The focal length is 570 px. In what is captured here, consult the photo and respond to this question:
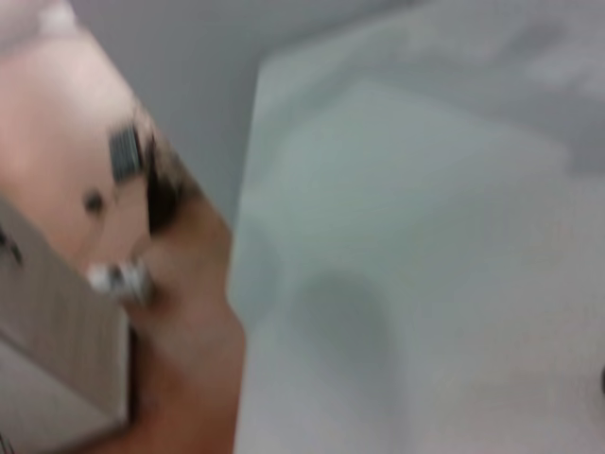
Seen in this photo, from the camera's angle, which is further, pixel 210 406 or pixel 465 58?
pixel 210 406

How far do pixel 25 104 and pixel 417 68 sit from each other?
2185 millimetres

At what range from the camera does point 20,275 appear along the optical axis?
0.983m

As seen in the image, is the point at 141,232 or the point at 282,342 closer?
the point at 282,342

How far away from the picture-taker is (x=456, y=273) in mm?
390

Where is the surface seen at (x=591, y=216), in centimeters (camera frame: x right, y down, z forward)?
(18.9, -0.9, 38.8)

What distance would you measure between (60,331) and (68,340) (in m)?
0.028

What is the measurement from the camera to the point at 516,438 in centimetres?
30.8

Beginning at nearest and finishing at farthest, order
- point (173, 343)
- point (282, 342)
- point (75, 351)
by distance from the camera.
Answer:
1. point (282, 342)
2. point (75, 351)
3. point (173, 343)

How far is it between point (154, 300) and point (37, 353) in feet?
1.380

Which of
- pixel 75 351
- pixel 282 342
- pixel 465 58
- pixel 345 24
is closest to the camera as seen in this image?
pixel 282 342

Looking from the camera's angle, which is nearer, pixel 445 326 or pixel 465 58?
pixel 445 326

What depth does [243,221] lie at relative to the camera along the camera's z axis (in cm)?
48.8

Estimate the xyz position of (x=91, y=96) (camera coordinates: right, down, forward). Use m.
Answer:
(-0.827, -0.503, 2.196)

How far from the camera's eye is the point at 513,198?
419 millimetres

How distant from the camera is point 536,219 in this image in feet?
1.311

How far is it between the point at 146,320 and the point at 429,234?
1.046 metres

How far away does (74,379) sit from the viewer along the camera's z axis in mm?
1039

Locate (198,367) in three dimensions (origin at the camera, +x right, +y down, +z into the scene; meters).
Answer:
(-0.231, 0.288, 1.198)

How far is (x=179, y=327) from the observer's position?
128.8cm

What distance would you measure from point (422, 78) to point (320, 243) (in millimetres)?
215

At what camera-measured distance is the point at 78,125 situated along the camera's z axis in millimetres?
2074

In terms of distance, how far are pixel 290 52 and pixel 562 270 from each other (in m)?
0.421
